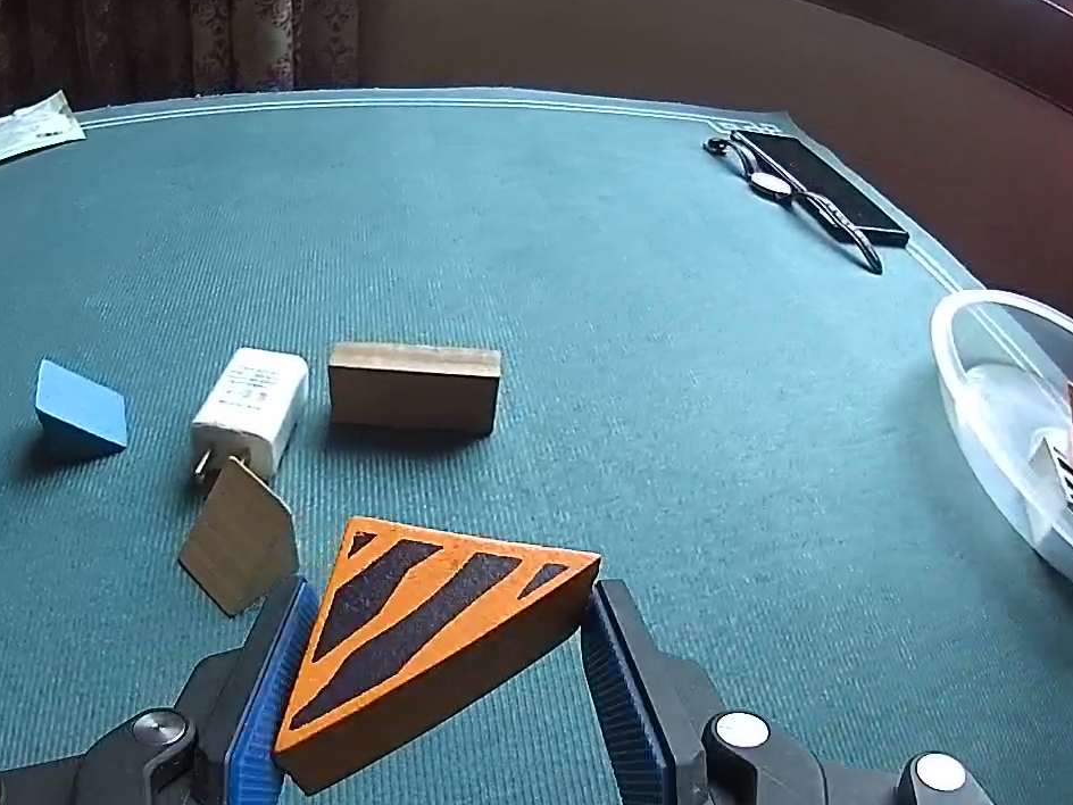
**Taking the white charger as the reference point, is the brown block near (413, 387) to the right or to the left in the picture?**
Right.

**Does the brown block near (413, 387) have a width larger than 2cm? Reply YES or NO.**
YES.

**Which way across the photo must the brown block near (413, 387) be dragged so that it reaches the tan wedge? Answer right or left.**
Left.

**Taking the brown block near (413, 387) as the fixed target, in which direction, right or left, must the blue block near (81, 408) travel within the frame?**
Right.

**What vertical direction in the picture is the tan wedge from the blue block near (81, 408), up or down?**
Down.

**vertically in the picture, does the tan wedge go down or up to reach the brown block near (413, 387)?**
Up.

